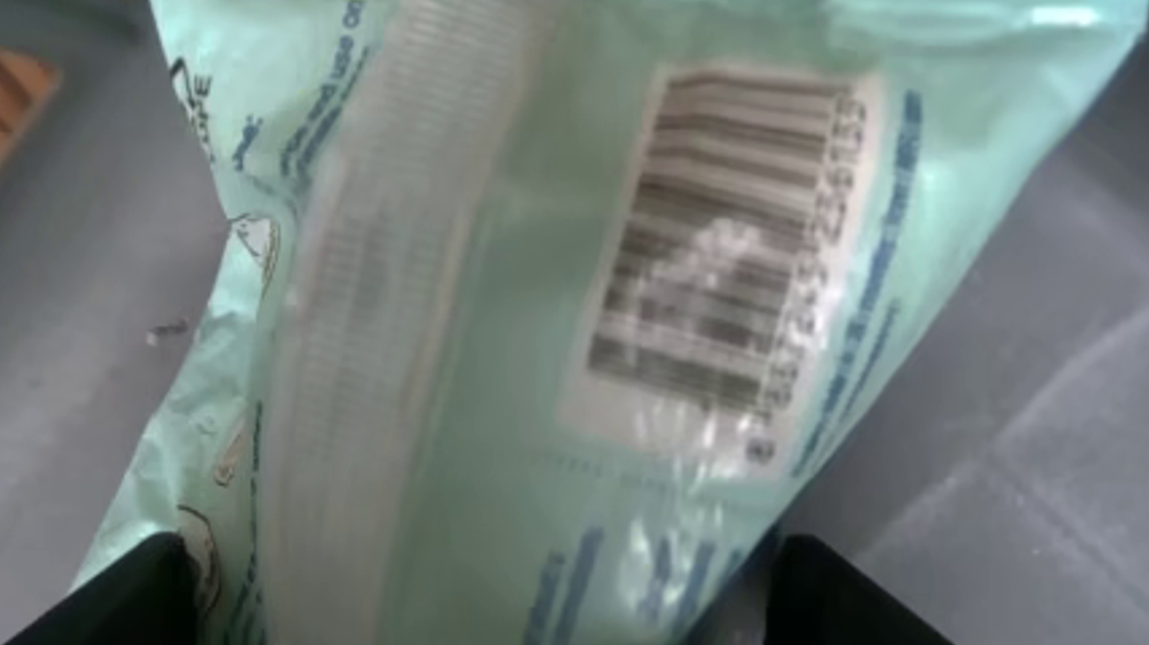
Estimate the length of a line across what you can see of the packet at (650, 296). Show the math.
Actual span: about 5.1 cm
Opposite edges: (352, 98), (851, 429)
Span in the image = sqrt((851 - 352)^2 + (429 - 98)^2) = 599 px
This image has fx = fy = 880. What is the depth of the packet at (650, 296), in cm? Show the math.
Depth = focal length * actual span / span in the image = 880 * 5.1 / 599 = 7.5 cm
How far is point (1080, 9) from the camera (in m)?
0.076
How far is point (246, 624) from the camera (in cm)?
8.6
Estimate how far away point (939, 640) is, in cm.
7.0
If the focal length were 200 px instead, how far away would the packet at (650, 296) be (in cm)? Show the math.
Depth = focal length * actual span / span in the image = 200 * 5.1 / 599 = 1.7 cm
